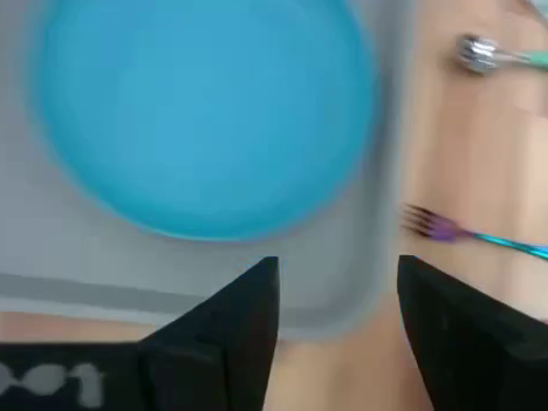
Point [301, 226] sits 31.9cm from the camera.
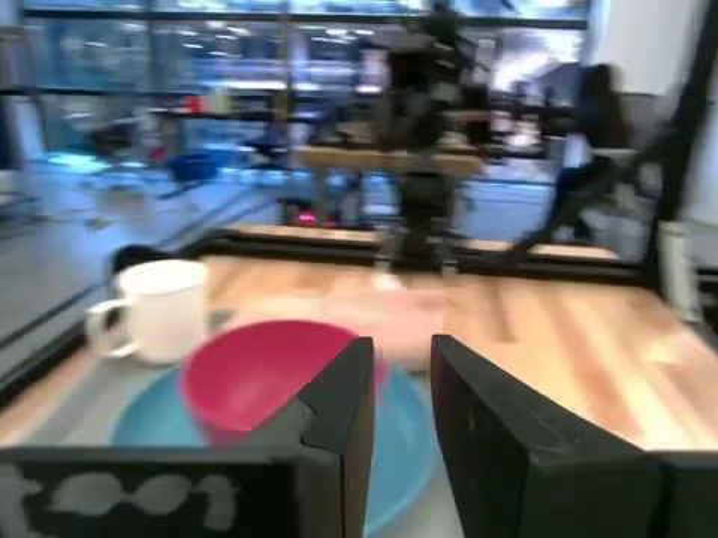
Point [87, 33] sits 439.5cm from the camera.
